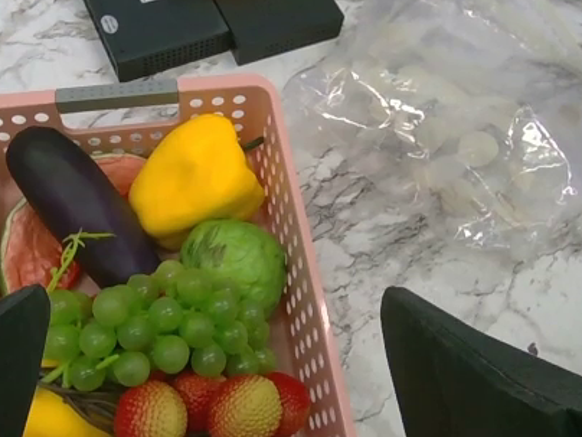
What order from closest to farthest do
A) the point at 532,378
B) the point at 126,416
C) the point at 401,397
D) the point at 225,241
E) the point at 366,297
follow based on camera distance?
the point at 532,378 < the point at 401,397 < the point at 126,416 < the point at 225,241 < the point at 366,297

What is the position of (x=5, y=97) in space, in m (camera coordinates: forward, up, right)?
(0.347, 0.078, -0.184)

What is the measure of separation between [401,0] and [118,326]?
1.392 ft

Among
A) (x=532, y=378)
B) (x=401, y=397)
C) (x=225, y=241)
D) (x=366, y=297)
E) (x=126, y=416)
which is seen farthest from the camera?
(x=366, y=297)

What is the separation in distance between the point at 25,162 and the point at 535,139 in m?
0.409

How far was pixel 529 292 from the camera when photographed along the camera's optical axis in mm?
440

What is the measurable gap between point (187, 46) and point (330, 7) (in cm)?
13.2

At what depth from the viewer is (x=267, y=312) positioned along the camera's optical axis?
34.6 cm

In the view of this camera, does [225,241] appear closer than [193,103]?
Yes

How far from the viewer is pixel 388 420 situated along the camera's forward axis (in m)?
0.382

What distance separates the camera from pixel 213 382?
299 mm

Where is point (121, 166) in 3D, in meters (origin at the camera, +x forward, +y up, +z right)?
(0.395, 0.037, -0.121)

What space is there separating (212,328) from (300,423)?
73 millimetres

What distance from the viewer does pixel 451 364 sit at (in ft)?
0.342

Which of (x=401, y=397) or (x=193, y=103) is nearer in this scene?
(x=401, y=397)

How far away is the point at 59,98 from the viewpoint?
1.156 ft

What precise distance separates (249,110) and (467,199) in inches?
7.61

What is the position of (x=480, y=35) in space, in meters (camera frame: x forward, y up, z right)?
(0.548, 0.171, 0.176)

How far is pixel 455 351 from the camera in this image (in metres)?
0.102

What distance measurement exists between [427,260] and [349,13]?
0.248 m

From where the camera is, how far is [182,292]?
0.295 m

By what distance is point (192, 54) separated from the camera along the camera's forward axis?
47.3cm

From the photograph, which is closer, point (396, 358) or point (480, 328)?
point (396, 358)
